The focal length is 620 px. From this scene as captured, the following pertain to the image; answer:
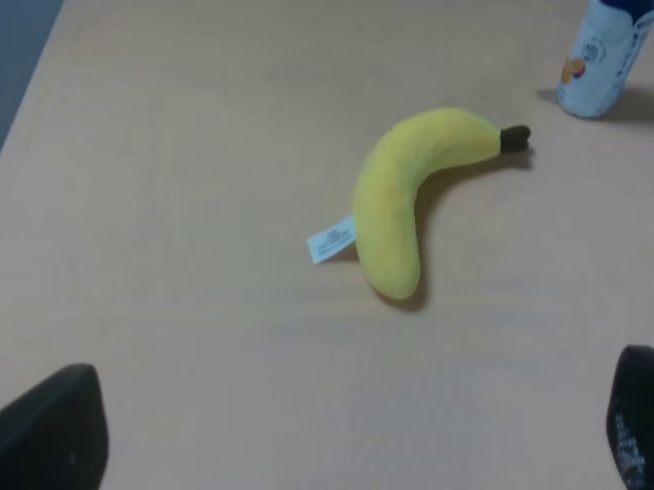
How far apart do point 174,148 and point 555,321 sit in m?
0.33

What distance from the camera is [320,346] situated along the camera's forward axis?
41.9cm

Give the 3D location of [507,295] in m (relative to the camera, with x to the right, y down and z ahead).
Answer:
(0.125, 0.033, 0.445)

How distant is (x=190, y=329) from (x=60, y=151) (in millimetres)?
199

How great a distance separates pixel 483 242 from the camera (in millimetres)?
470

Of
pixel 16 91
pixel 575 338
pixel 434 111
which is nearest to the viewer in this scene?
pixel 575 338

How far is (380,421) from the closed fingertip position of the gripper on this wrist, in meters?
0.28

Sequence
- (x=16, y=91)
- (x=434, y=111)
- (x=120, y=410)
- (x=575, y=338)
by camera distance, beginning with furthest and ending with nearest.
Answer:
(x=16, y=91), (x=434, y=111), (x=575, y=338), (x=120, y=410)

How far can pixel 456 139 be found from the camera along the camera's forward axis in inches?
18.45

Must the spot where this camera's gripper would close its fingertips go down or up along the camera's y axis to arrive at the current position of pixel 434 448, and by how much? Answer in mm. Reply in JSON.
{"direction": "down", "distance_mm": 93}

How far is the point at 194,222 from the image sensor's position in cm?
47.3

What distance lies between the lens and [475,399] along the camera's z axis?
402 mm

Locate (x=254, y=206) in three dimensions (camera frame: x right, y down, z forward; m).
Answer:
(-0.061, -0.033, 0.483)

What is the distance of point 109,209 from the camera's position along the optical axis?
0.48 m

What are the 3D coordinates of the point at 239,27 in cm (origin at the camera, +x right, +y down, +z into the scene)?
(-9.0, -21.3, 59.9)

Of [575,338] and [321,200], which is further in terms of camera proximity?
[321,200]

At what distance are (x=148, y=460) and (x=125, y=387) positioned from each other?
0.167ft

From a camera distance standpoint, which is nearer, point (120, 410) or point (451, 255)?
point (120, 410)

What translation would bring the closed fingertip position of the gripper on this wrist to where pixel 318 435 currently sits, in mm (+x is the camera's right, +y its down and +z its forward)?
(-12, 86, 263)

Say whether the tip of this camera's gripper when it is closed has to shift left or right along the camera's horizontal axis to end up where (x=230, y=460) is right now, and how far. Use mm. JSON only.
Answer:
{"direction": "left", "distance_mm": 65}

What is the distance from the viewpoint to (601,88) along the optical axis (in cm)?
51.4

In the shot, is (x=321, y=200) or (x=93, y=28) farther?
(x=93, y=28)

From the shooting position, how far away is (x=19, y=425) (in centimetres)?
9.7

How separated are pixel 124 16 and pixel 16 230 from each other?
25.2 centimetres

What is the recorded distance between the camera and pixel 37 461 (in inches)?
3.93

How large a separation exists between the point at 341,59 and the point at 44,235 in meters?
0.30

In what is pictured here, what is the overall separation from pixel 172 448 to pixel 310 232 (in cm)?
18.1
